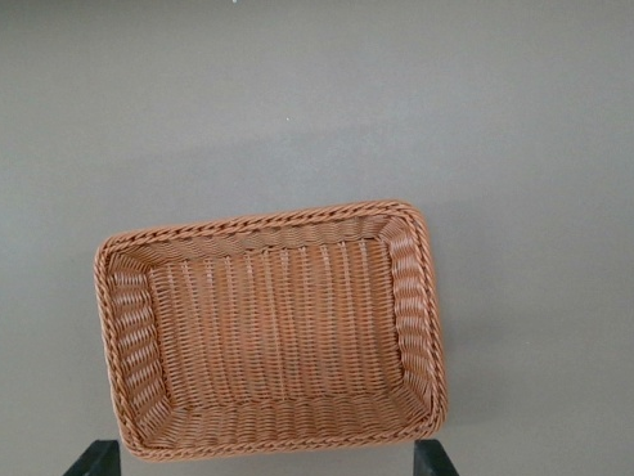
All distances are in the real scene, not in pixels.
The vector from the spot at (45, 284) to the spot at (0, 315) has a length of 6.9 cm.
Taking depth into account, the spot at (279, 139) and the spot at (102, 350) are 31.5 cm apart.
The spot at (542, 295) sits 54.4 cm from the camera.
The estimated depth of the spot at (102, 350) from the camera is 56.1 cm.
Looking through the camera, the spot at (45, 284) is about 56.5 cm away.
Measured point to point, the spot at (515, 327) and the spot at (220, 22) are 46.1 cm apart.
